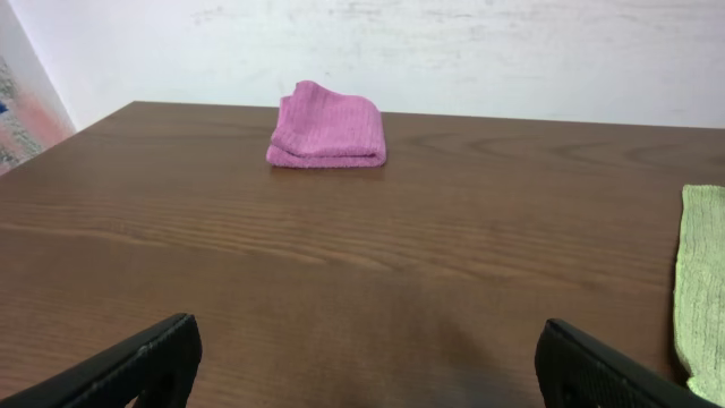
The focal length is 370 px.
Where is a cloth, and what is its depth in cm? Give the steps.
Location: (329, 132)
Edge pixels: (278, 124), (381, 124)
Apparent size = 381 − 278 = 103 px
Real size ≈ 13.5 cm
Distance = focal length × real size / apparent size = 370 × 13.5 / 103 = 48.5 cm
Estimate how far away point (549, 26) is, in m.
0.54
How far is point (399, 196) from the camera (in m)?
0.42
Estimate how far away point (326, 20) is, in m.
0.59
